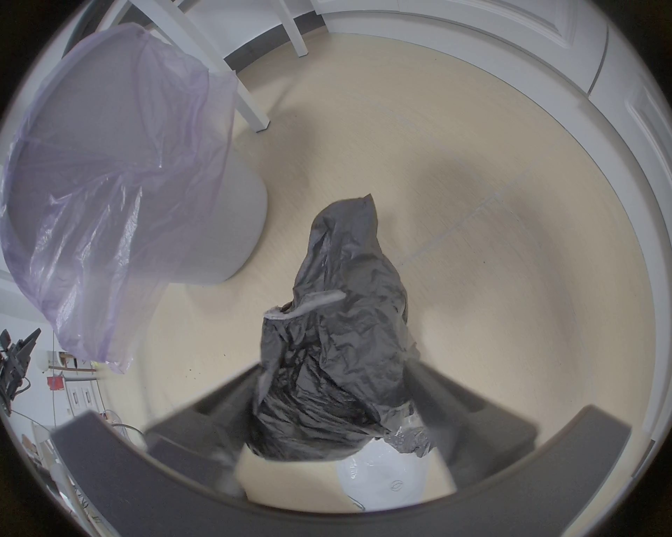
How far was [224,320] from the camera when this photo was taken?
0.673 ft

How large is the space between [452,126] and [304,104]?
0.243 metres

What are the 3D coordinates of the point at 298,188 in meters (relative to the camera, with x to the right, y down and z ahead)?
(-0.046, -0.102, 0.213)

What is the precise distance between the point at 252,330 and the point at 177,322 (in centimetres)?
17.0

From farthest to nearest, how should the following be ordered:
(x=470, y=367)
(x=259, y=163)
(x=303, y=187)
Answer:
1. (x=259, y=163)
2. (x=303, y=187)
3. (x=470, y=367)

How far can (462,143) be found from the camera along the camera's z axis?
0.160 metres

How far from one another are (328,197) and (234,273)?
0.151 m

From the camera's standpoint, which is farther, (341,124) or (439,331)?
(341,124)

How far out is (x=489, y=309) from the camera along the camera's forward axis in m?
0.126

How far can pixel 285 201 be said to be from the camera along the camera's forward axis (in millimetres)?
215

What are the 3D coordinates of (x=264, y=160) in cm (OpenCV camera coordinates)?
(-11.0, -16.7, 24.4)

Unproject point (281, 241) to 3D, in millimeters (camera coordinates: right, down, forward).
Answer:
(-63, -33, 206)

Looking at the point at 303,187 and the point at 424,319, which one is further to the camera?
the point at 303,187

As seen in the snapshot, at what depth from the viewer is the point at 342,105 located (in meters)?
0.222

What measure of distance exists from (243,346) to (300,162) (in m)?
0.245

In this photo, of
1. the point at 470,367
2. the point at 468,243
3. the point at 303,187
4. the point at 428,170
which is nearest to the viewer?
the point at 470,367

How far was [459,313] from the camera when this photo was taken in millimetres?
134

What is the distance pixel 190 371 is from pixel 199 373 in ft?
0.081

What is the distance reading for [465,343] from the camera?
126 mm

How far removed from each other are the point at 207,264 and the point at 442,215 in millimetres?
237

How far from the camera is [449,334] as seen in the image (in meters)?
0.133

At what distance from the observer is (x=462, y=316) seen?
0.133 meters
